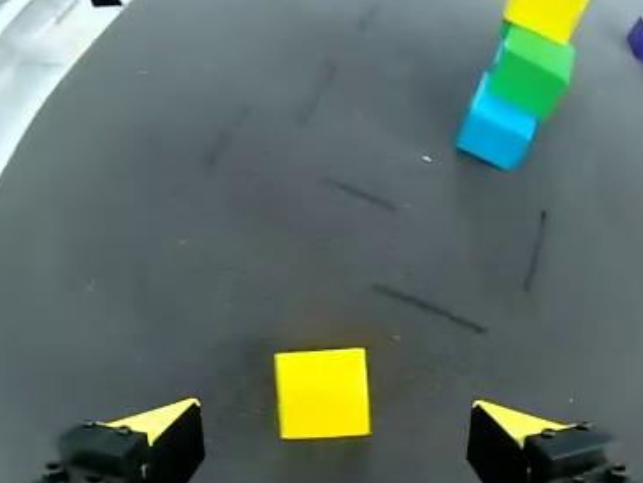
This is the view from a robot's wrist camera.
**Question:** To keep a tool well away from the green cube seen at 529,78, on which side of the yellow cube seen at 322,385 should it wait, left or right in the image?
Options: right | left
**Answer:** left

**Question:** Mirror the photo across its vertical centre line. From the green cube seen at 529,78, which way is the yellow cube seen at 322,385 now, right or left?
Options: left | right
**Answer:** right

